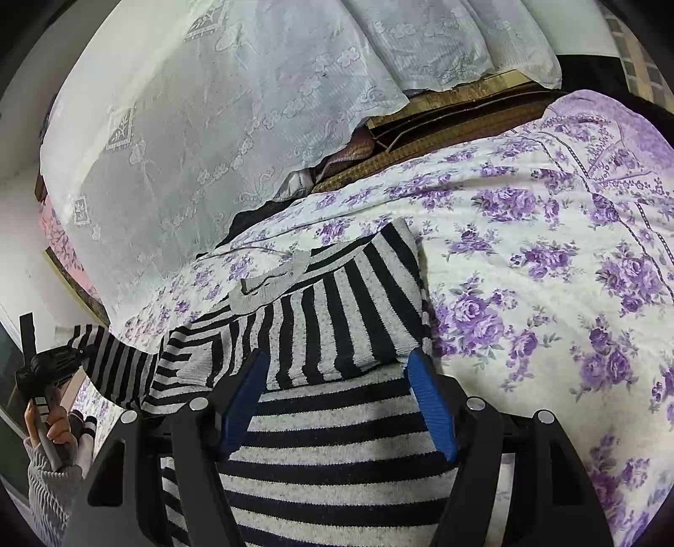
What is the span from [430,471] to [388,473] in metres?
0.024

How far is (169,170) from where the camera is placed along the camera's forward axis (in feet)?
1.970

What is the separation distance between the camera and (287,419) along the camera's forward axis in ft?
0.584

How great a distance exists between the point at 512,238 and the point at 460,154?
19.2cm

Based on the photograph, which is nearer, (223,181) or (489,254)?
(489,254)

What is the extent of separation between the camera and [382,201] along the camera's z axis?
0.333 m

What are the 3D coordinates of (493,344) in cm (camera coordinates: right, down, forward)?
(10.2, 3.8, 14.8)

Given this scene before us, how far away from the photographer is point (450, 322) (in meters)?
0.180

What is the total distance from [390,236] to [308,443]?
20.4 cm

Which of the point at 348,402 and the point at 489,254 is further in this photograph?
the point at 489,254

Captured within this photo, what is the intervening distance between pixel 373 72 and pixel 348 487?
1.951 feet

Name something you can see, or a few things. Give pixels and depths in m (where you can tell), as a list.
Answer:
- lace curtain (210, 126)
- whole sweater (337, 319): 0.237 m
- bedspread (547, 261): 0.160 m

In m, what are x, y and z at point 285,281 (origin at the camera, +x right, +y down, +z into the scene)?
(-0.073, -0.007, 0.344)

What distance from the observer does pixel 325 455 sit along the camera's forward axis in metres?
0.142

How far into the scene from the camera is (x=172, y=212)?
2.263ft

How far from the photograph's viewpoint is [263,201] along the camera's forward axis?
663 mm

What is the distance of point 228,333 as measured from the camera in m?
0.313

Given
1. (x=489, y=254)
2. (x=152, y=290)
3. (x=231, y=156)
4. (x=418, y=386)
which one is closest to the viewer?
(x=418, y=386)
